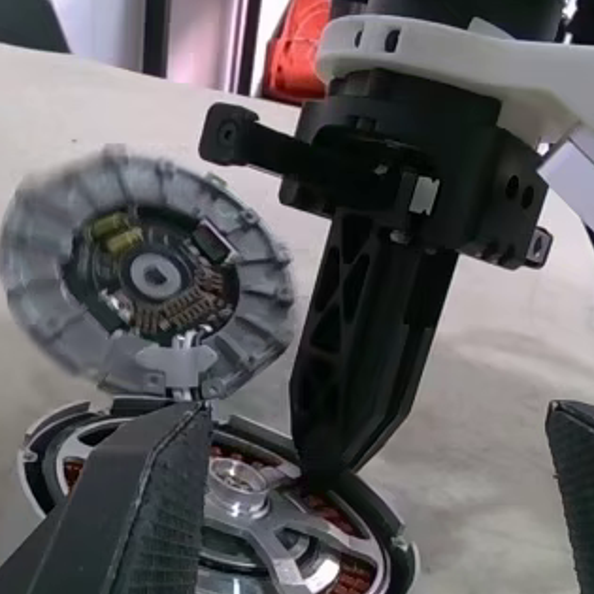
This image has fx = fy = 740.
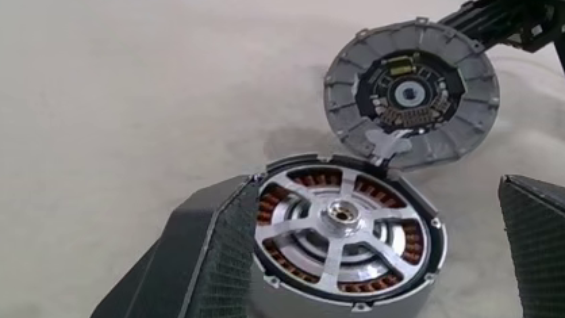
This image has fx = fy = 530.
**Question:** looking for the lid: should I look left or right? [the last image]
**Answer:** right

